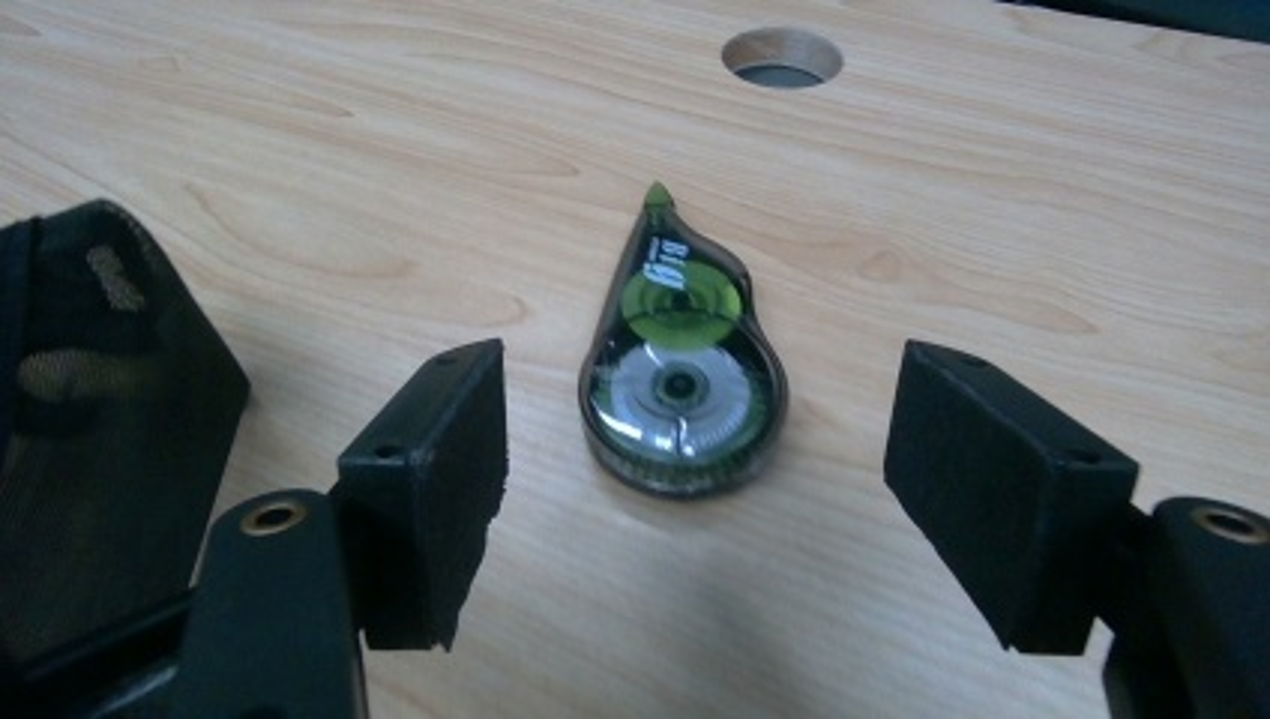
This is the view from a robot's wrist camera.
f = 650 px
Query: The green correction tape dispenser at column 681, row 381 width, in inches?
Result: 2.0in or so.
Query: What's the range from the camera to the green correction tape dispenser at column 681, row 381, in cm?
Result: Somewhere near 15.3cm.
